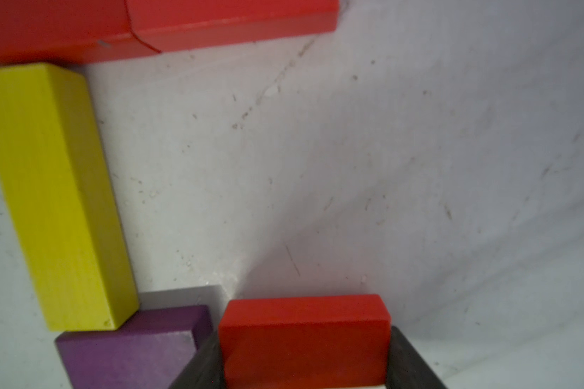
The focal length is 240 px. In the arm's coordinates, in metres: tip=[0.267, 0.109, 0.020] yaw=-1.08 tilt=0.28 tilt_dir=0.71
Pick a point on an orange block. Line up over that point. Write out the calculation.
Orange block: pixel (299, 343)
Where the gripper would land: (305, 341)
Gap right in the picture ~ -0.002 m
Gap up in the picture ~ 0.008 m
Picture right, in the arm's axes = (cos(yaw), sin(yaw)) = (cos(-1.08), sin(-1.08)) = (0.471, -0.882)
Picture up, in the arm's axes = (-sin(yaw), cos(yaw)) = (0.882, 0.471)
Move = gap right * picture right + gap up * picture up = -0.002 * (0.471, -0.882) + 0.008 * (0.882, 0.471) = (0.006, 0.006) m
Target = tip + move = (0.267, 0.109) + (0.006, 0.006) = (0.273, 0.115) m
Distance to move = sqrt(0.006**2 + 0.006**2) = 0.008 m
Lined up before the move (within 0.02 m)? 0.008 < 0.02, so yes
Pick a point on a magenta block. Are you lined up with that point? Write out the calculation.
Magenta block: pixel (130, 361)
Where the gripper would land: (305, 341)
Gap right in the picture ~ -0.070 m
Gap up in the picture ~ -0.009 m
Picture right, in the arm's axes = (cos(yaw), sin(yaw)) = (cos(-1.08), sin(-1.08)) = (0.471, -0.882)
Picture up, in the arm's axes = (-sin(yaw), cos(yaw)) = (0.882, 0.471)
Move = gap right * picture right + gap up * picture up = -0.070 * (0.471, -0.882) + (-0.009) * (0.882, 0.471) = (-0.041, 0.058) m
Target = tip + move = (0.267, 0.109) + (-0.041, 0.058) = (0.226, 0.167) m
Distance to move = sqrt((-0.041)**2 + 0.058**2) = 0.071 m
Lined up (within 0.02 m)? 0.071 >= 0.02, so no
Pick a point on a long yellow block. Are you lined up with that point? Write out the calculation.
Long yellow block: pixel (31, 101)
Where the gripper would land: (305, 341)
Gap right in the picture ~ -0.090 m
Gap up in the picture ~ 0.083 m
Picture right, in the arm's axes = (cos(yaw), sin(yaw)) = (cos(-1.08), sin(-1.08)) = (0.471, -0.882)
Picture up, in the arm's axes = (-sin(yaw), cos(yaw)) = (0.882, 0.471)
Move = gap right * picture right + gap up * picture up = -0.090 * (0.471, -0.882) + 0.083 * (0.882, 0.471) = (0.031, 0.118) m
Target = tip + move = (0.267, 0.109) + (0.031, 0.118) = (0.298, 0.227) m
Distance to move = sqrt(0.031**2 + 0.118**2) = 0.122 m
Lined up (within 0.02 m)? 0.122 >= 0.02, so no
